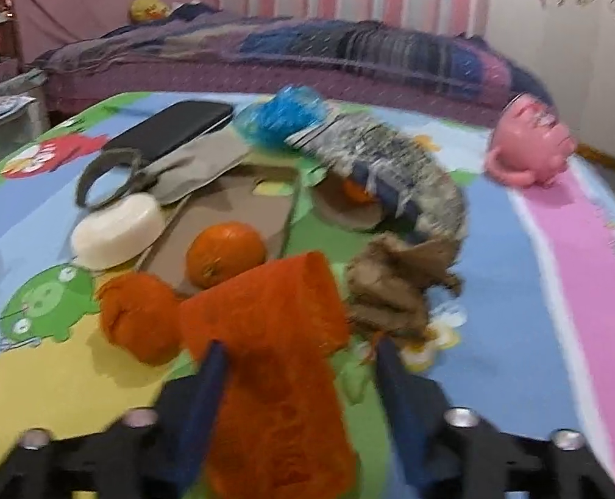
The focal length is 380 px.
Question: Work out how far the point at (x=3, y=224) is from the camera's viewpoint. Round it.
Answer: Roughly 23 cm.

Question: distance camera the point at (x=171, y=355)
Round it.
Answer: Roughly 15 cm.

Question: Find the depth of the point at (x=145, y=62). Round it.
Answer: Roughly 115 cm.

Question: Of the point at (x=138, y=23) and the point at (x=267, y=160), is the latter farther from the camera?
Answer: No.

Question: Say the depth of the point at (x=519, y=50). Round it.
Answer: Roughly 184 cm.

Question: Along the viewing direction, how far away is the point at (x=389, y=46)? Round it.
Answer: Roughly 100 cm.

Question: Please estimate how far the point at (x=145, y=62) lies from the point at (x=267, y=160). Round it.
Answer: Roughly 116 cm.

